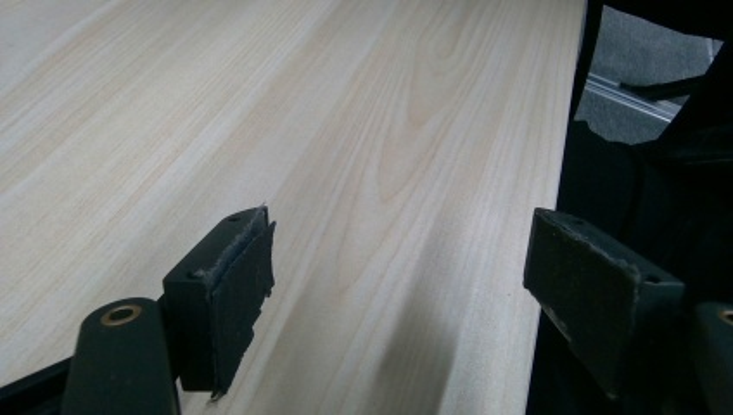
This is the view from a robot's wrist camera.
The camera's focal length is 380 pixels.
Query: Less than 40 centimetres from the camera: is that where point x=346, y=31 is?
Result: yes
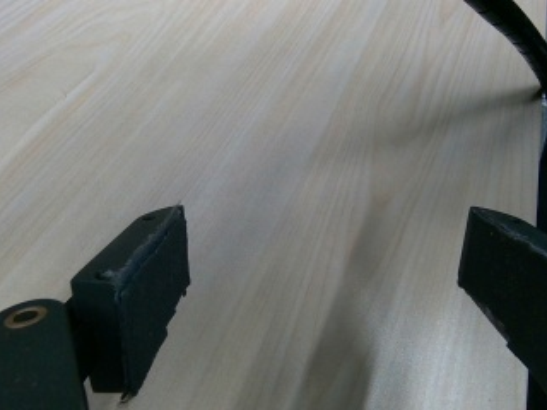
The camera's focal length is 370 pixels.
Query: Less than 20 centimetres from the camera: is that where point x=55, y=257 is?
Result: yes
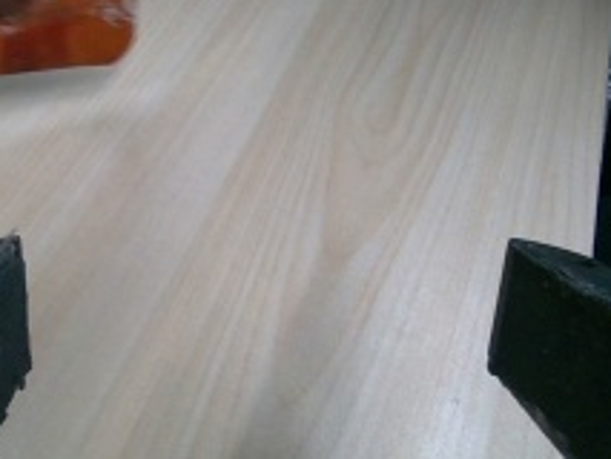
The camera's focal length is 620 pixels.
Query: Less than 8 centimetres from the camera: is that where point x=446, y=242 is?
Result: no
